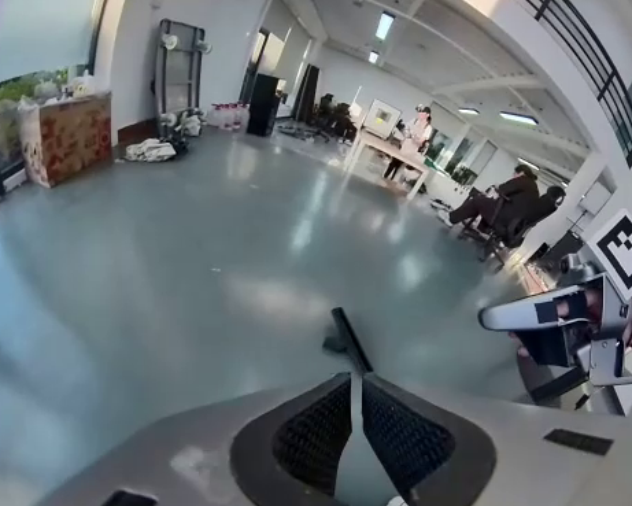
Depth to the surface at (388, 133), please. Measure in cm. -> approx. 250.5cm
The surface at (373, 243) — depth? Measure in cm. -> approx. 131.5cm
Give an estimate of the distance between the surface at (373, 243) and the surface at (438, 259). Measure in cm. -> approx. 58.6cm
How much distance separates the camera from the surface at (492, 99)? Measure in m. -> approx. 2.868m
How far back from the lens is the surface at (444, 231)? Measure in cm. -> approx. 206.4cm
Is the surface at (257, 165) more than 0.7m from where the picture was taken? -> yes
